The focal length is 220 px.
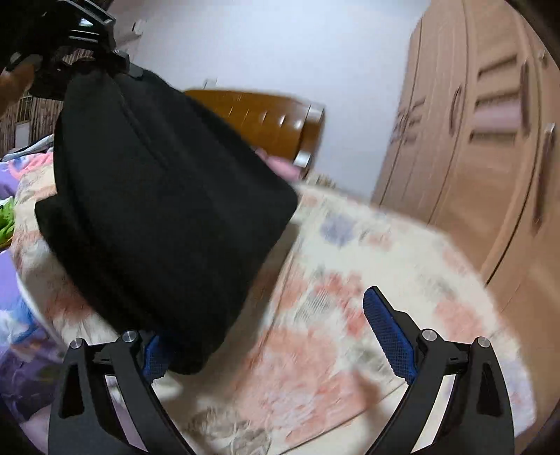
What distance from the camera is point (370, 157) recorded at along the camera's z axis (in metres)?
1.658

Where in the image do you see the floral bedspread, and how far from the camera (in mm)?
[350, 280], 233 mm

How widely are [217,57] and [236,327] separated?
2544 millimetres

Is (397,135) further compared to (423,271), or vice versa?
(397,135)

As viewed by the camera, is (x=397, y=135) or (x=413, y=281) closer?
(x=413, y=281)

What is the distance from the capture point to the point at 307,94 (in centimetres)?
161.1

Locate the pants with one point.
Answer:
(168, 209)

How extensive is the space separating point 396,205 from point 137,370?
1.224 m

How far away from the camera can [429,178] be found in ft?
2.287

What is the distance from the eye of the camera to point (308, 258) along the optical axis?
0.255 m

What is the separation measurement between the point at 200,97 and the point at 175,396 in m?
2.372

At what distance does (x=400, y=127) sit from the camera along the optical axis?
124.1 cm

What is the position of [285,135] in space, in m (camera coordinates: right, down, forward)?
(0.032, -0.799, 1.655)

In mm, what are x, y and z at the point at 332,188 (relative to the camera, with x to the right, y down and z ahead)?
(424, -365, 1744)

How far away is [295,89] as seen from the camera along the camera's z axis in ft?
5.310

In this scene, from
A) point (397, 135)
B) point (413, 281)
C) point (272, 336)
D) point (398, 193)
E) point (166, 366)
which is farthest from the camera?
point (397, 135)

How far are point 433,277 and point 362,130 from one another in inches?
66.13

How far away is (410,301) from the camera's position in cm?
21.4

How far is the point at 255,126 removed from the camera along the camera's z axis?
5.552 feet
